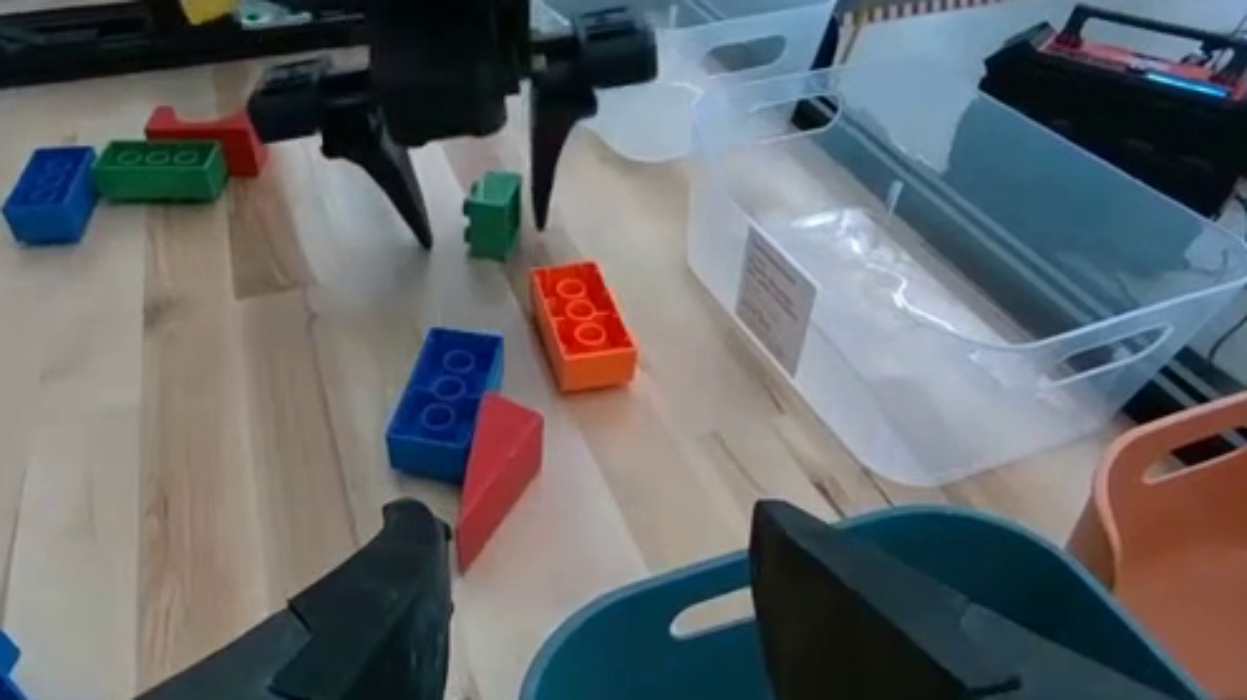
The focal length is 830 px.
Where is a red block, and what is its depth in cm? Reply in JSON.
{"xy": [227, 137], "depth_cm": 46.8}
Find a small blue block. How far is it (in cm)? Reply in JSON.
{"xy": [46, 207], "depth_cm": 41.6}
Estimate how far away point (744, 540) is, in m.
0.302
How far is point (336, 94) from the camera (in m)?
0.365
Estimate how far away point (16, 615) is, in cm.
27.9
